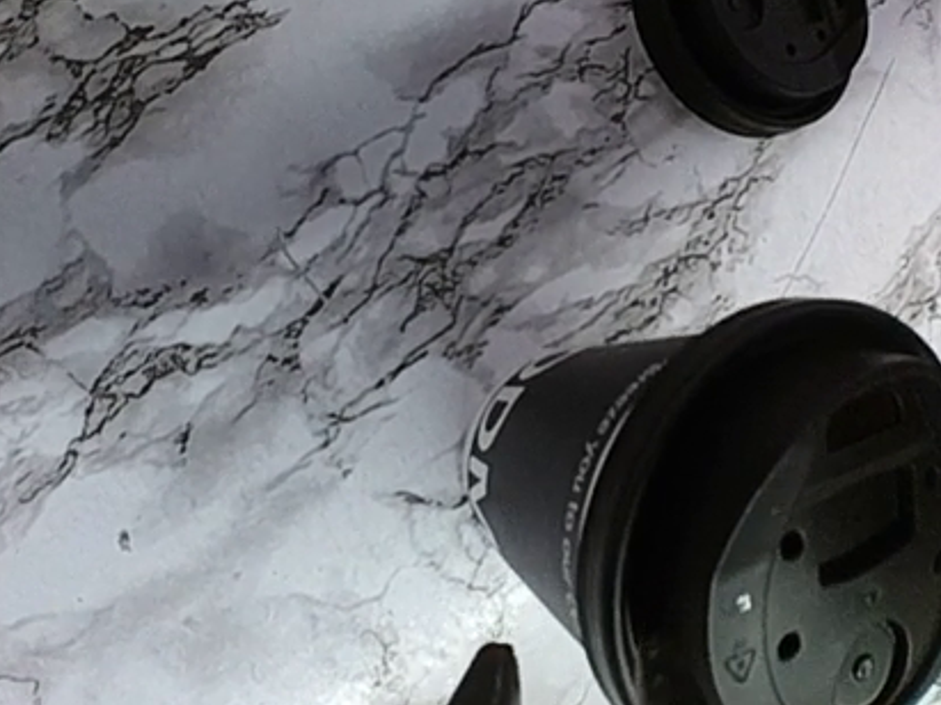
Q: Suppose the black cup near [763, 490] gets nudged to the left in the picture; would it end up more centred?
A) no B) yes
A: B
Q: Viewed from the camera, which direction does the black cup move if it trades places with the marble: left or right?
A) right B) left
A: B
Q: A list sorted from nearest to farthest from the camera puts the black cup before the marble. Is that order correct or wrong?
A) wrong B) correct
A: B
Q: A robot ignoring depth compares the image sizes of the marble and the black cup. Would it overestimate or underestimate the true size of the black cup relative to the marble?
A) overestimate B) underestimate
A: A
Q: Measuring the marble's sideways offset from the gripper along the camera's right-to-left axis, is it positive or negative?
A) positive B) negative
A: A
